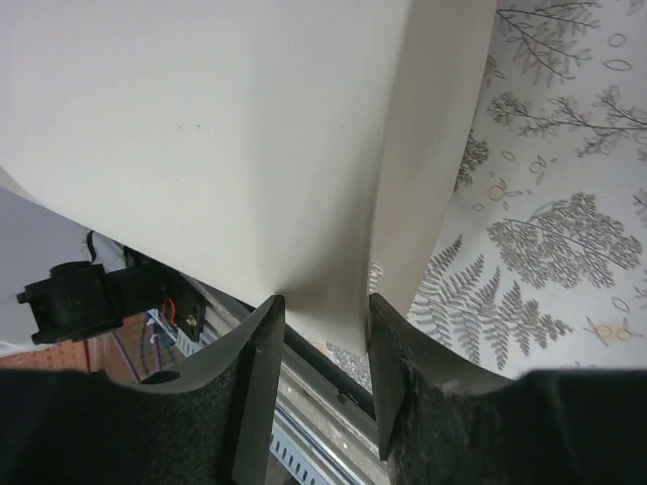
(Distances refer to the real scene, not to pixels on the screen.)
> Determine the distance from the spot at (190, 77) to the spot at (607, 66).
around 7.6in
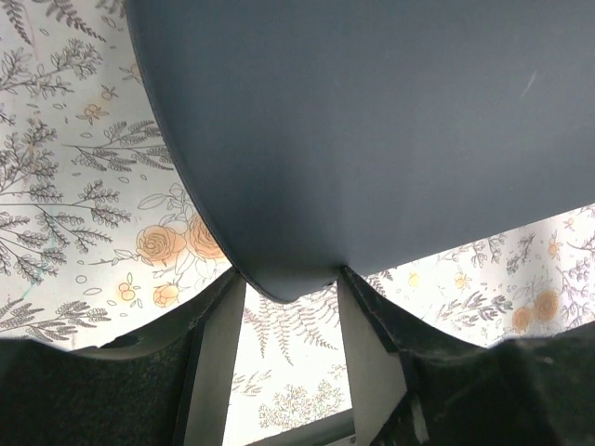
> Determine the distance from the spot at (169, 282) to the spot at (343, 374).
around 6.9in
